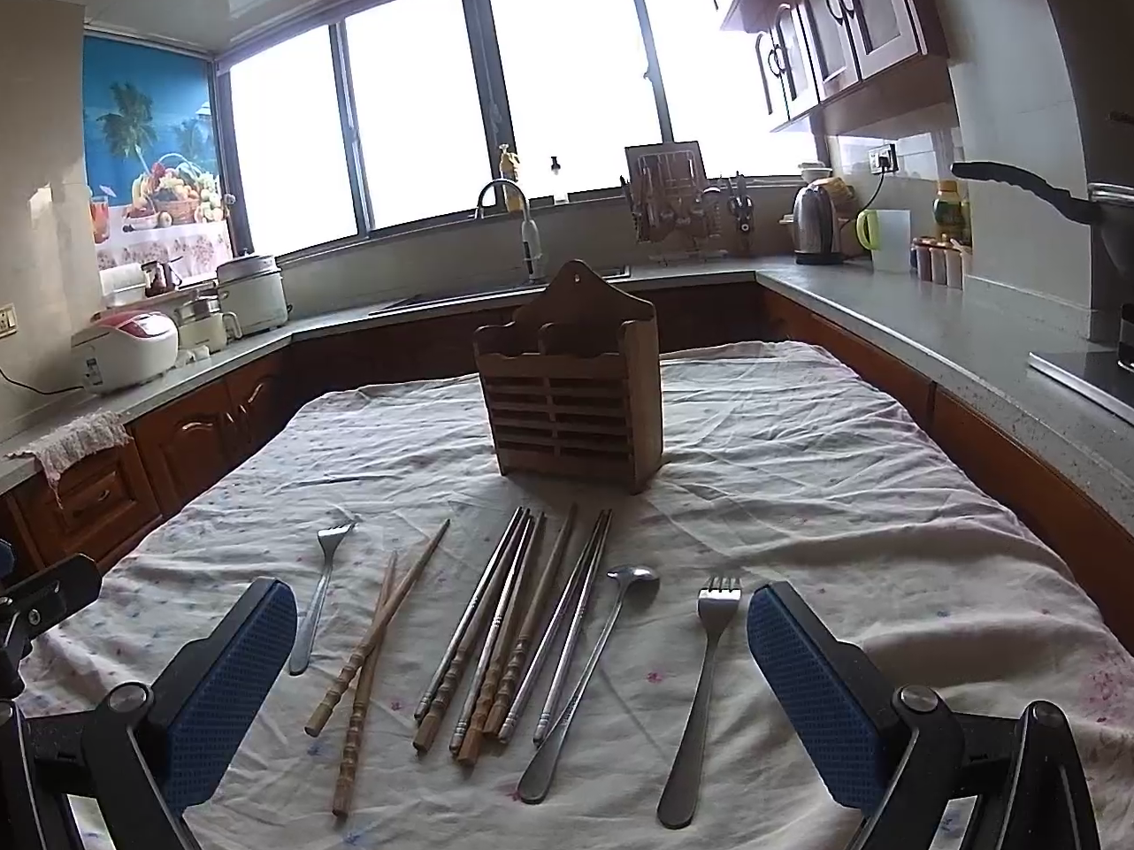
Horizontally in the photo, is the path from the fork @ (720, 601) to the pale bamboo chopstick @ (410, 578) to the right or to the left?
Left

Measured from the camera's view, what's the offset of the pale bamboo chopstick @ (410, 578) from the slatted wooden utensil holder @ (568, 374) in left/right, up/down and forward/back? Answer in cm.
Left by 11 cm, down by 14 cm, back by 7 cm

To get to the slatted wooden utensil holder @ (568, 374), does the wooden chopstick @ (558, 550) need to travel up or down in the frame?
Up

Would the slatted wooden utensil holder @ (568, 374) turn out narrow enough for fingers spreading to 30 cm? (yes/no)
Yes

